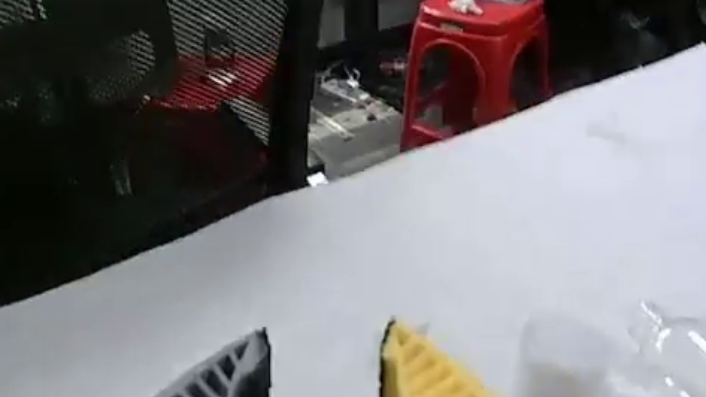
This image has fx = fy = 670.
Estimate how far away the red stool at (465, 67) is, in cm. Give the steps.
Actual size ≈ 37.6 cm
Edges: (406, 67), (548, 67)
Size in the image = 548 - 406 = 142 px
Distance = focal length * actual size / size in the image = 670 * 37.6 / 142 = 177.4 cm
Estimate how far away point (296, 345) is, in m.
0.347
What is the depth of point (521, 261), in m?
0.385
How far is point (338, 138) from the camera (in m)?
1.999
